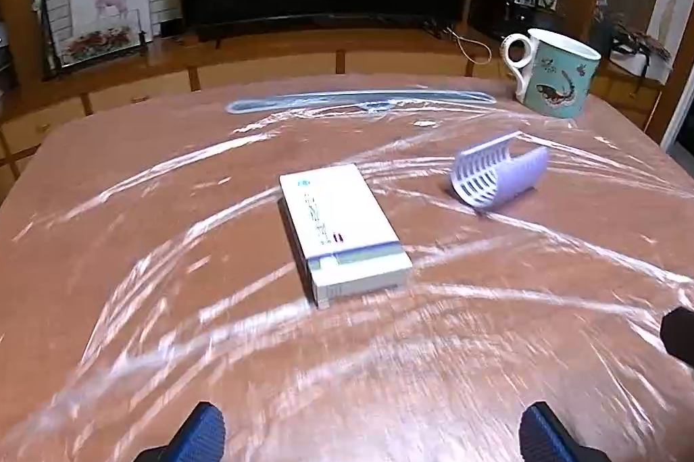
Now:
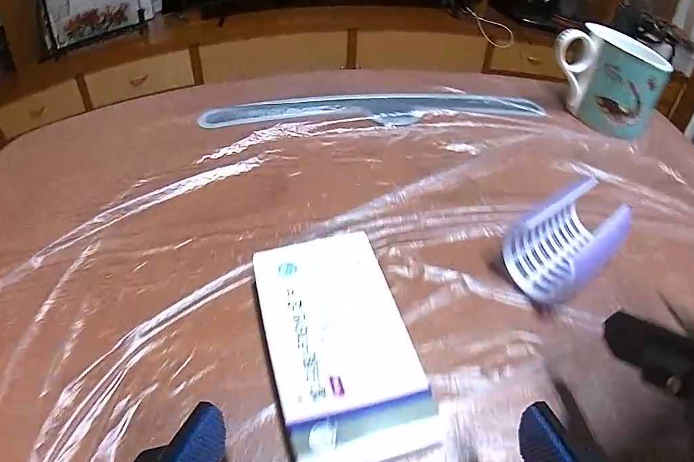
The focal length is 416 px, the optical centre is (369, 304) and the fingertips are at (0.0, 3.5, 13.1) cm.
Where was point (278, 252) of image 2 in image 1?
[298, 174]
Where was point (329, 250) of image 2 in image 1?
[330, 173]
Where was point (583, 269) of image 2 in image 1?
[506, 182]
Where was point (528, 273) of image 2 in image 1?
[470, 193]
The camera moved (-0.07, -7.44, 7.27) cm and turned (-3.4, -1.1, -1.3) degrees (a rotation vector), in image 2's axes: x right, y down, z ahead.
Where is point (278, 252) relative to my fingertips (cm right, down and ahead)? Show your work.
Same point in image 1: (298, 174)
Lens distortion: too large to triangulate
Depth by eye ≈ 17.0 cm
Right of the camera = (x − centre x) × depth / focal length = (278 − 369) × 17.0 / 416 = -3.7 cm
Down from the camera = (y − centre y) × depth / focal length = (252 − 304) × 17.0 / 416 = -2.1 cm
From the fingertips = (right, down, depth) − fingertips = (-3.7, -2.1, 17.0) − (0.0, 3.5, 13.1) = (-3.7, -5.6, 3.9) cm
Would closing now pinch that exact spot? no
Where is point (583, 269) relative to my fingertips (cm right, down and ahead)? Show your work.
Same point in image 1: (506, 182)
Lens distortion: too large to triangulate
Depth by eye ≈ 16.3 cm
Right of the camera ≈ 9.3 cm
Down from the camera ≈ -1.5 cm
From the fingertips = (right, down, depth) − fingertips = (9.3, -1.5, 16.3) − (0.0, 3.5, 13.1) = (9.3, -5.0, 3.2) cm
Would closing now pinch that exact spot? no
